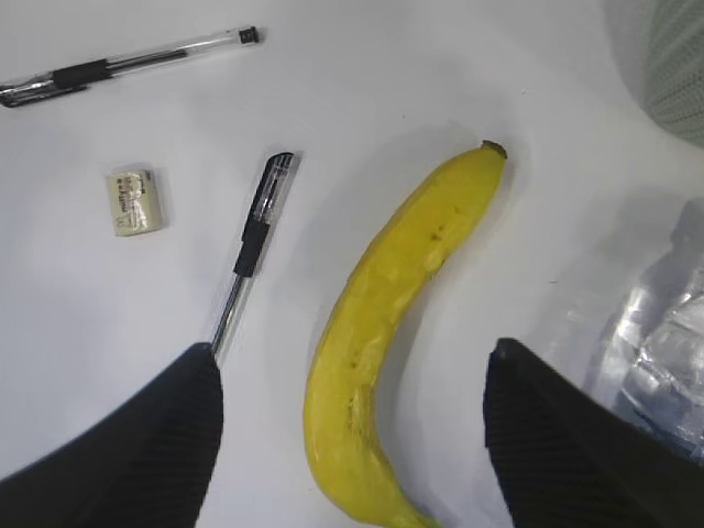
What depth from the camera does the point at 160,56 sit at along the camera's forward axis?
11.56 inches

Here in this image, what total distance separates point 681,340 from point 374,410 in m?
0.135

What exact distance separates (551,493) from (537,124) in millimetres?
221

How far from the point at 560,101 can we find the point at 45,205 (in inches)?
11.03

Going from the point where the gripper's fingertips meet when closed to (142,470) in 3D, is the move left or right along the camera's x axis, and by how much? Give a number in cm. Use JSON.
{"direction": "left", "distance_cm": 2.9}

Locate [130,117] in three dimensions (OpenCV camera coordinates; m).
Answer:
(-0.122, -0.069, 0.297)

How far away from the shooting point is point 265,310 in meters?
0.286

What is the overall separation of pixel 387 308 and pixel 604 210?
0.120 meters

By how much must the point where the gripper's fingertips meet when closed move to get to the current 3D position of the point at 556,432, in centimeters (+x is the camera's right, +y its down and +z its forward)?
(3.2, 0.4, -3.8)

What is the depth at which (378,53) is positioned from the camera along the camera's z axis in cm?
28.3

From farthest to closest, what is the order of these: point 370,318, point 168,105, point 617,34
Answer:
1. point 168,105
2. point 617,34
3. point 370,318

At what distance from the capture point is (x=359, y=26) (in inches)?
11.22

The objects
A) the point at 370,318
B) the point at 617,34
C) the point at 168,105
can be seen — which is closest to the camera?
the point at 370,318

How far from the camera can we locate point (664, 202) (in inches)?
10.45

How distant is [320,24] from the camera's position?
287 mm

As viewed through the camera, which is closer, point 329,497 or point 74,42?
point 329,497

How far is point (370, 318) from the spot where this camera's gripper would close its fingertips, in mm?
122

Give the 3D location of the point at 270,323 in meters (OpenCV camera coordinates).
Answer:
(-0.044, 0.043, 0.285)

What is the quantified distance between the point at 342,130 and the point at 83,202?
0.148m

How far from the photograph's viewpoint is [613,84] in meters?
0.270

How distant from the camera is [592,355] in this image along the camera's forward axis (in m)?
0.267

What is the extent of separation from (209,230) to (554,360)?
190 millimetres

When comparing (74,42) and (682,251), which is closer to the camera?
(682,251)

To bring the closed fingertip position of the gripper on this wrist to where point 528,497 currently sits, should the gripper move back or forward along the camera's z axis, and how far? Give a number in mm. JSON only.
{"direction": "back", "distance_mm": 26}

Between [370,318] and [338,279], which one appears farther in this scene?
[338,279]

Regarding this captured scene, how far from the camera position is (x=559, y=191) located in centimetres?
27.1

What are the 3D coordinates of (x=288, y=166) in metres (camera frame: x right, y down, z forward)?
(-0.034, -0.040, 0.282)
